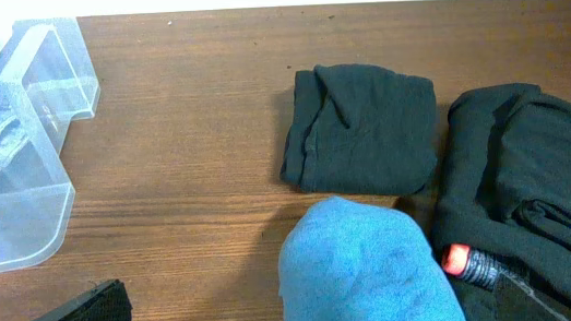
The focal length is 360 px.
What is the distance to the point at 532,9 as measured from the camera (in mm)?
546

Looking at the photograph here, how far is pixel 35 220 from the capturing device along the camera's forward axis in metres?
0.274

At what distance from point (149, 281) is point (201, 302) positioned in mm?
42

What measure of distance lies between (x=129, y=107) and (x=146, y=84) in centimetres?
4.5

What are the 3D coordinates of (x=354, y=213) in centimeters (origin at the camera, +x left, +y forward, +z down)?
(-4.0, 20.4, 3.1)

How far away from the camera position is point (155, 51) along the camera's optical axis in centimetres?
47.8

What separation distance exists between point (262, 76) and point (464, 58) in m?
0.257

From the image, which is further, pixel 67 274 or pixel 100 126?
pixel 100 126

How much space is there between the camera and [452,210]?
0.219 m

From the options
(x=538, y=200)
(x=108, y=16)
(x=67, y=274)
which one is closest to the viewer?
(x=538, y=200)

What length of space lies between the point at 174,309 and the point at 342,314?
127 millimetres

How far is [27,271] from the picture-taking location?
0.831ft

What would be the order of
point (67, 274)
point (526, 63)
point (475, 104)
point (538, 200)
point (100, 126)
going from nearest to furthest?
point (538, 200) < point (67, 274) < point (475, 104) < point (100, 126) < point (526, 63)

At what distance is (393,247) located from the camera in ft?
0.601

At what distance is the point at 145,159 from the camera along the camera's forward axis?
1.085 feet

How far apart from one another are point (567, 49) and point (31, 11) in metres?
0.770

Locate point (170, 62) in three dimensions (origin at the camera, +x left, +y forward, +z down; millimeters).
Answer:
(145, 456, -124)

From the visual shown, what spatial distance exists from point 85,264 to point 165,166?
10.4cm

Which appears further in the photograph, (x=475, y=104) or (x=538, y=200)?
(x=475, y=104)

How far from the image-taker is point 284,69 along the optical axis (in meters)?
0.437

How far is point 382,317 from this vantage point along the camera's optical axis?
149 mm

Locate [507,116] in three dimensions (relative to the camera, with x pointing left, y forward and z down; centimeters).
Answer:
(-17.7, 27.7, -3.5)

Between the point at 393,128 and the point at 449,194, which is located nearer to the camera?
the point at 449,194
